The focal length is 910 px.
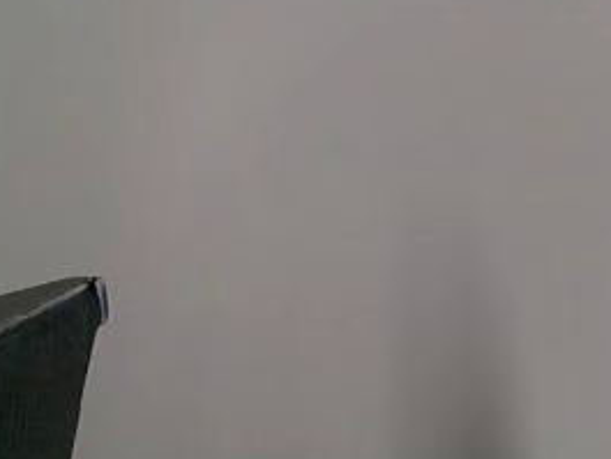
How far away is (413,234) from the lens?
15.7 centimetres

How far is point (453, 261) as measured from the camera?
6.12 inches

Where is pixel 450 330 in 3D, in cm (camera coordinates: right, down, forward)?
(2.4, 1.7, 14.8)

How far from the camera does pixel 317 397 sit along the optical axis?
0.137m

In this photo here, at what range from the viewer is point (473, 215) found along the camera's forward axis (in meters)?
0.161

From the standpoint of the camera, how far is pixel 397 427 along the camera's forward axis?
5.38 inches

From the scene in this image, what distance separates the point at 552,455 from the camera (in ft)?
0.449

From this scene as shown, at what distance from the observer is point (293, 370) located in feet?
0.455

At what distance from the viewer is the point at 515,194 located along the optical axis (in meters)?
0.165

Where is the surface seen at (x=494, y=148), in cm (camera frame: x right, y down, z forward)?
(3.6, -1.5, 17.0)

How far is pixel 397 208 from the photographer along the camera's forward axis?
6.28 inches
